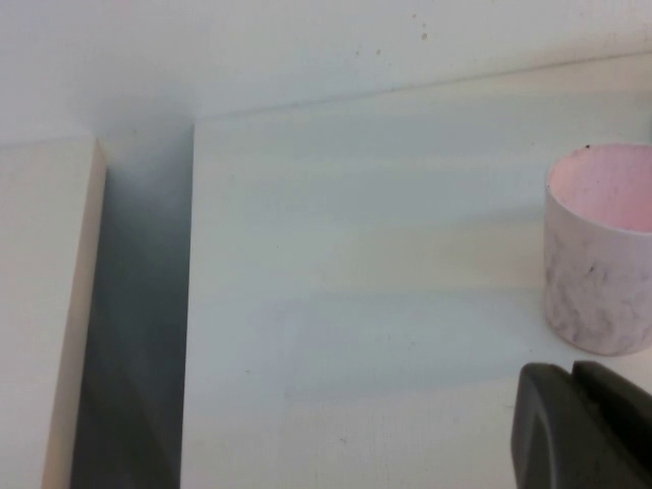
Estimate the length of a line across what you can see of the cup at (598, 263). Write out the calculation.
Physical size ≈ 10.0 cm
Edges: (598, 146), (598, 352)
Size in the image = 352 − 146 = 206 px
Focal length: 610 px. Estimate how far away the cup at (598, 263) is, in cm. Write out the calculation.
Depth = focal length × physical size ÷ size in the image = 610 × 10.0 ÷ 206 = 29.6 cm
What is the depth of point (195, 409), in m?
0.298
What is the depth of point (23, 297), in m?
0.373
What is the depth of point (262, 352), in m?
0.321
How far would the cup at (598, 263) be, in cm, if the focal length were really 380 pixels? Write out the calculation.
Depth = focal length × physical size ÷ size in the image = 380 × 10.0 ÷ 206 = 18.4 cm
